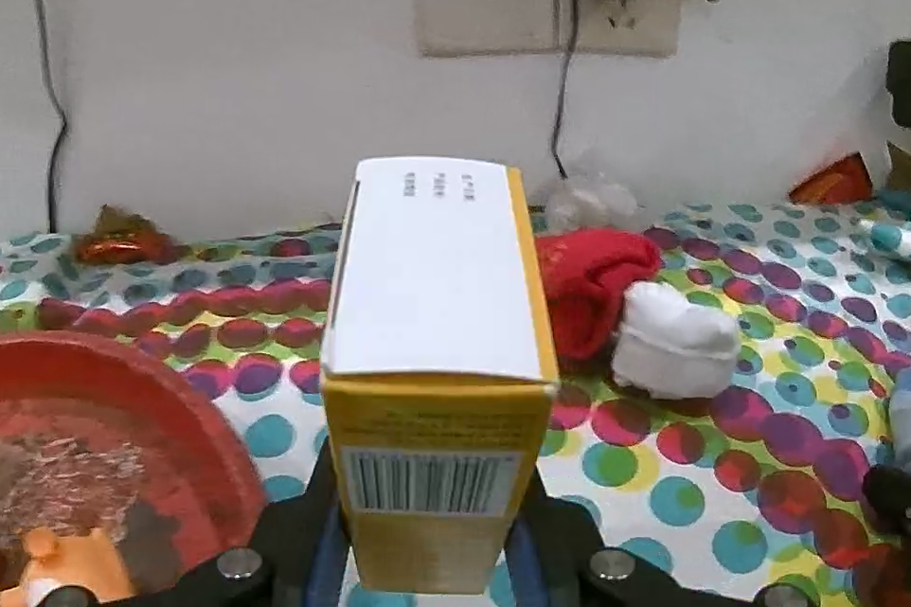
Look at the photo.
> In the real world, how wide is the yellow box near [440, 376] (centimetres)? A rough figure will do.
3
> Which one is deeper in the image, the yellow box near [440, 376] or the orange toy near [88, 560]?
orange toy
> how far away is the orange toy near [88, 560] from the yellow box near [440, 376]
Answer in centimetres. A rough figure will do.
16
